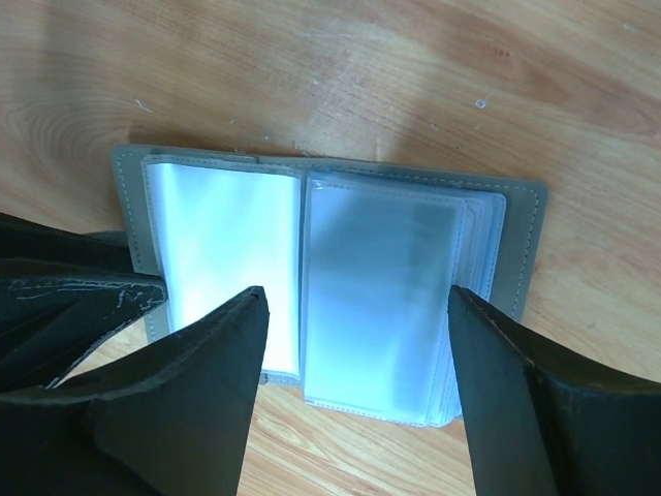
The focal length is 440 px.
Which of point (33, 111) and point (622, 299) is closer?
point (622, 299)

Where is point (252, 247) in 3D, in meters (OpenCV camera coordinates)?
(-0.029, 0.000, 0.170)

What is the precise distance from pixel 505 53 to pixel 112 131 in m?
0.151

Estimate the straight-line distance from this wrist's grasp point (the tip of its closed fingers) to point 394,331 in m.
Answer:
0.027

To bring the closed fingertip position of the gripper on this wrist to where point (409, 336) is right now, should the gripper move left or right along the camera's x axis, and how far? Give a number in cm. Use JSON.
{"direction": "right", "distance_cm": 2.6}

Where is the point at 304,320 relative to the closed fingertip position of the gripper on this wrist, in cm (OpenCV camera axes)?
(-1.3, 1.1, 2.1)

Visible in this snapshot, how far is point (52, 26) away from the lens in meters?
0.173

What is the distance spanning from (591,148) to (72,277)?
174mm

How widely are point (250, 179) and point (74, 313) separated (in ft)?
0.254

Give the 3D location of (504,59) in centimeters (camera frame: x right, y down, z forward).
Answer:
(5.4, -5.8, 13.3)

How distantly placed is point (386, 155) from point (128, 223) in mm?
108

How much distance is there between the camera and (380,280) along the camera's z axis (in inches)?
6.10

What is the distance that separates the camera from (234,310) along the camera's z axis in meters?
0.123

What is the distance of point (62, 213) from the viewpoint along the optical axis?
0.681 feet

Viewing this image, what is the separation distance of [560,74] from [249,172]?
0.106m

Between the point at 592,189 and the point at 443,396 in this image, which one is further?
the point at 443,396

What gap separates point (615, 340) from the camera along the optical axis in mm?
156

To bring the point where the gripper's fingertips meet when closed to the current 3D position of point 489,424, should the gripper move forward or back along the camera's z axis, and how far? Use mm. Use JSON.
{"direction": "back", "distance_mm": 49}

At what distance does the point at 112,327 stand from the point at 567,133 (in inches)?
6.98

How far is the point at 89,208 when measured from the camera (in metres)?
0.202

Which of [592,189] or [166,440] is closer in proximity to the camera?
[166,440]

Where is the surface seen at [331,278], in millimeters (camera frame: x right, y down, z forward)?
(0, 11, 160)

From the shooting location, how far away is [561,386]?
0.212 feet

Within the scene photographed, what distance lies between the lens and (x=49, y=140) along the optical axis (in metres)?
0.194

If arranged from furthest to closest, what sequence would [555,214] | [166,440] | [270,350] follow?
[270,350] > [555,214] > [166,440]

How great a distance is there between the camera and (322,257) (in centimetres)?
15.7

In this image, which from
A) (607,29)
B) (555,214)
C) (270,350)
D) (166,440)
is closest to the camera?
(166,440)
